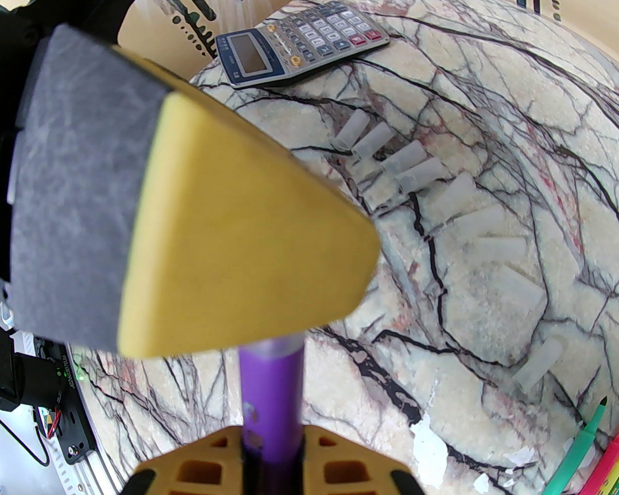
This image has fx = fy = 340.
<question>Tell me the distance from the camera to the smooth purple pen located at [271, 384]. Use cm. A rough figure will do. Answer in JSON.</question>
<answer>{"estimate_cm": 7}</answer>
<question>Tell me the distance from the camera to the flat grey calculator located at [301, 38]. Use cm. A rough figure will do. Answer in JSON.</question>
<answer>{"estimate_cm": 33}</answer>
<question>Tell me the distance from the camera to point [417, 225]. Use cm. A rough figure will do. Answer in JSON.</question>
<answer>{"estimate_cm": 23}</answer>
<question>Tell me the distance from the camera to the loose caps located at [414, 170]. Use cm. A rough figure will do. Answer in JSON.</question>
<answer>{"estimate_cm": 24}</answer>
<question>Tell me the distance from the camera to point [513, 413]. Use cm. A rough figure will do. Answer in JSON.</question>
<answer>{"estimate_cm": 16}</answer>
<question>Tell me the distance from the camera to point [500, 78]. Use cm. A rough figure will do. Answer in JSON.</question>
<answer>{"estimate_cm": 25}</answer>
